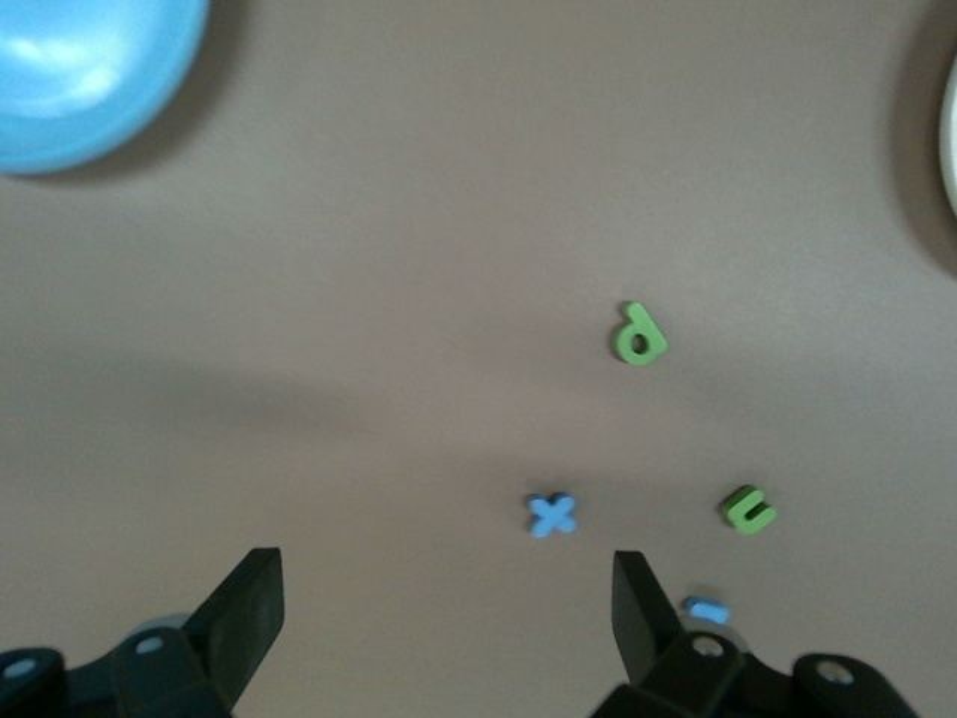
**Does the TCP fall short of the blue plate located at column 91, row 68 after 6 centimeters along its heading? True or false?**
true

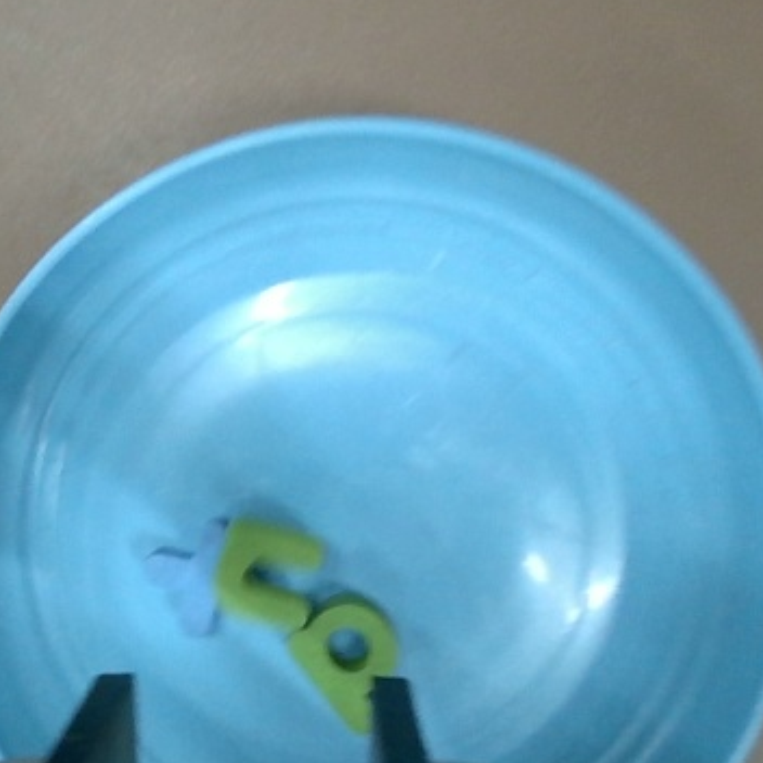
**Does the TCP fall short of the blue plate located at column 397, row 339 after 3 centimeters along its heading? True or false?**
true

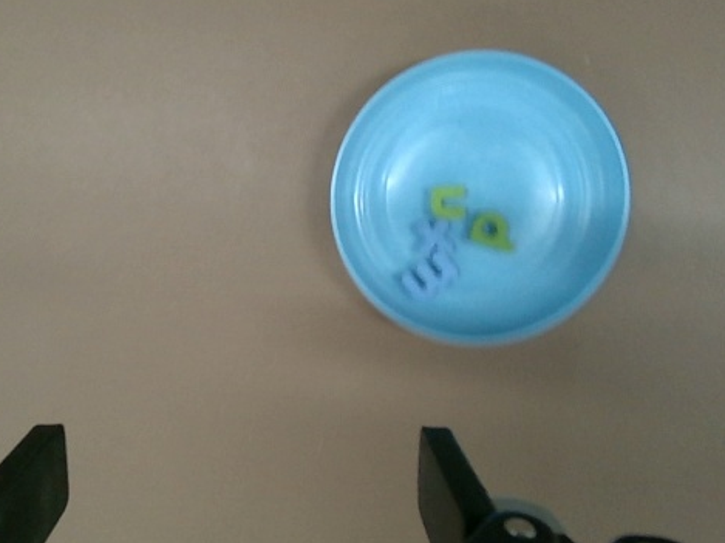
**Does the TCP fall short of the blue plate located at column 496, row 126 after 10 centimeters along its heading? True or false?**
true

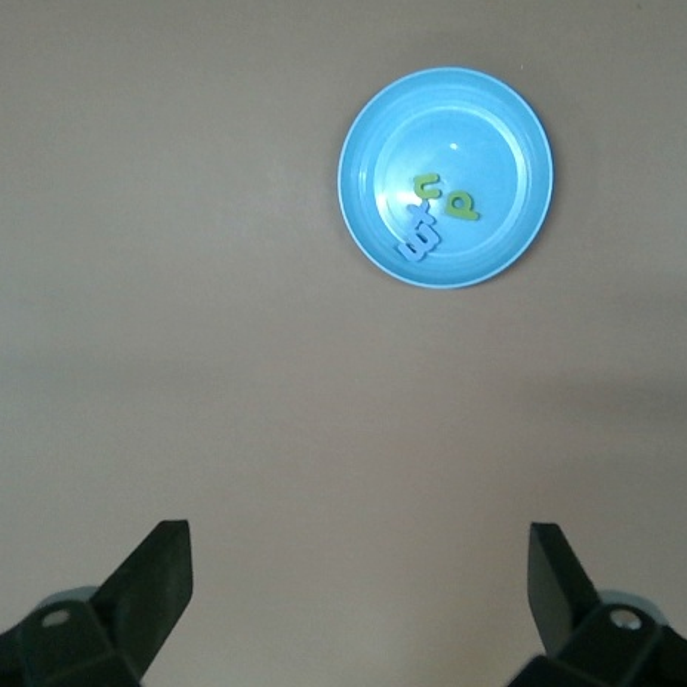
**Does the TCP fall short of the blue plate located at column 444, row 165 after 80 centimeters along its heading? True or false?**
false

